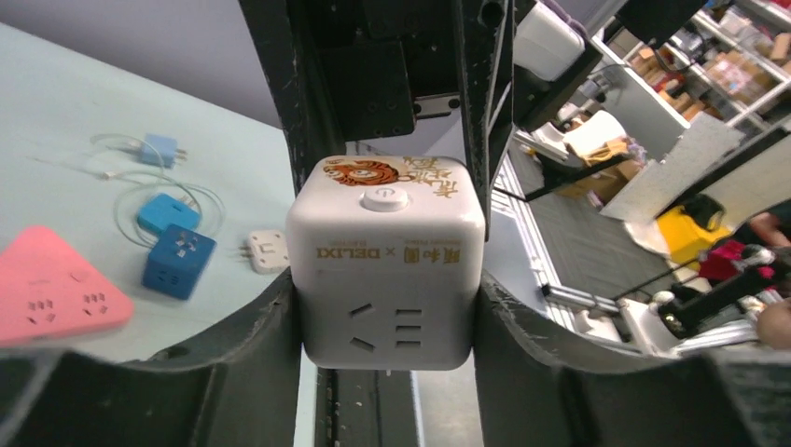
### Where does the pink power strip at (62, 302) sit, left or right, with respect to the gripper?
left

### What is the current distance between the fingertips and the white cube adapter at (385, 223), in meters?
0.046 meters

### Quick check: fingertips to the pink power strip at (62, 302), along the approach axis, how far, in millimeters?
118 millimeters

